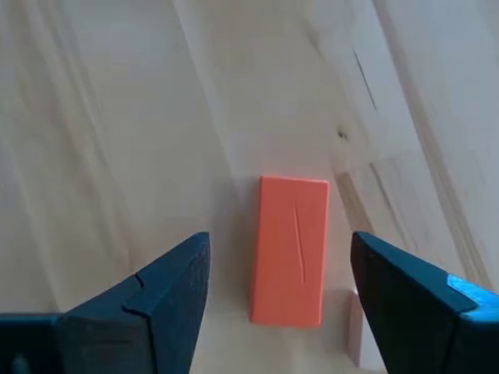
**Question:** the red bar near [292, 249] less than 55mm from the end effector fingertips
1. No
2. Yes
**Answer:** 2

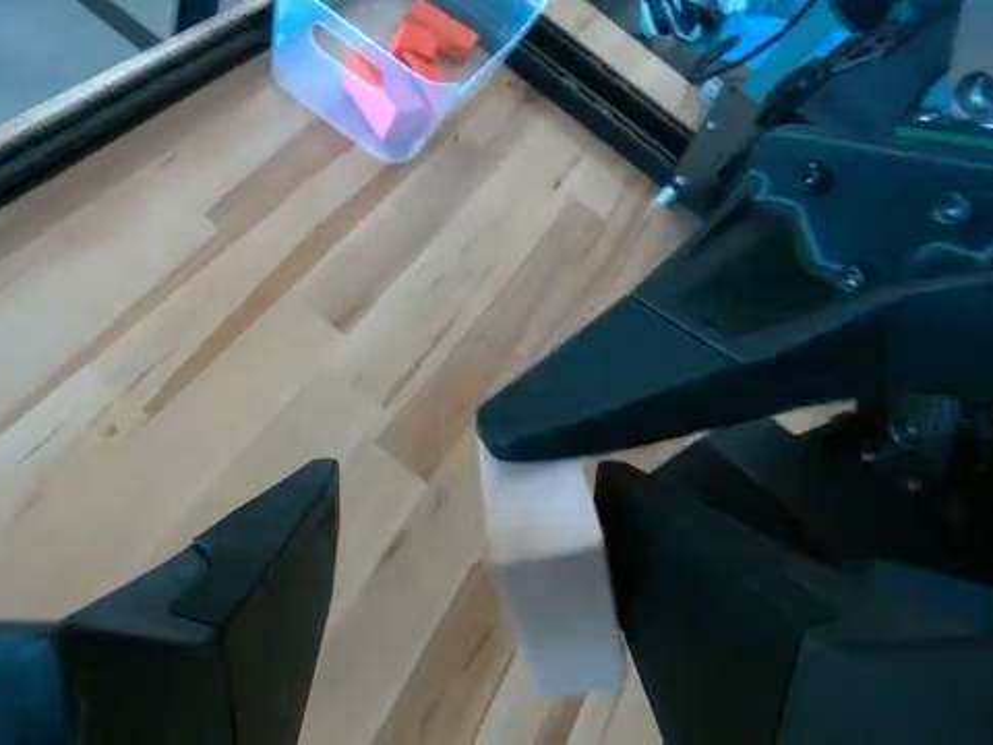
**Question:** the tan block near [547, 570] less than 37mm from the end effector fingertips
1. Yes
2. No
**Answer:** 1

